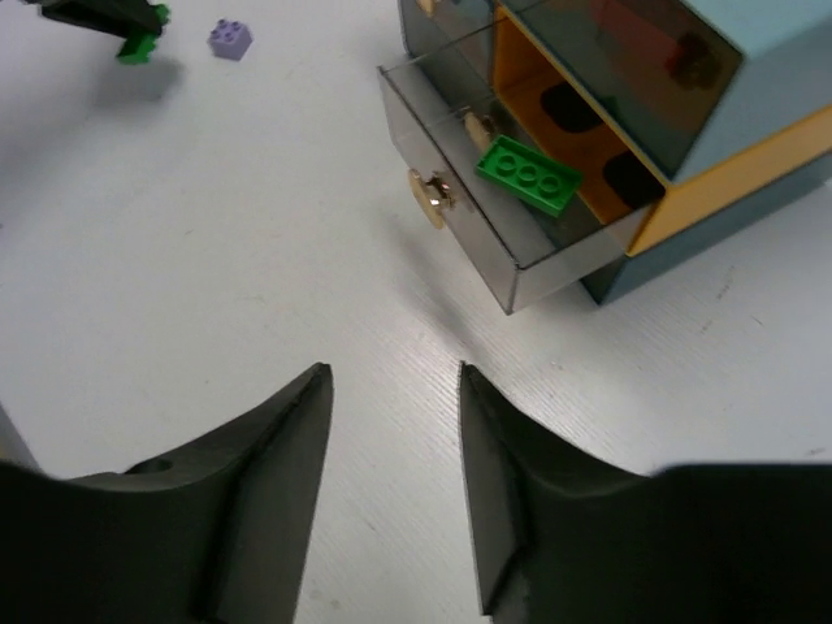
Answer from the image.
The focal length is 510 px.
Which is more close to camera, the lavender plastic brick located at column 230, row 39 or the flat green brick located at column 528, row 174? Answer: the flat green brick
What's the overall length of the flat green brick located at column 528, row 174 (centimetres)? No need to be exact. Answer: 7 cm
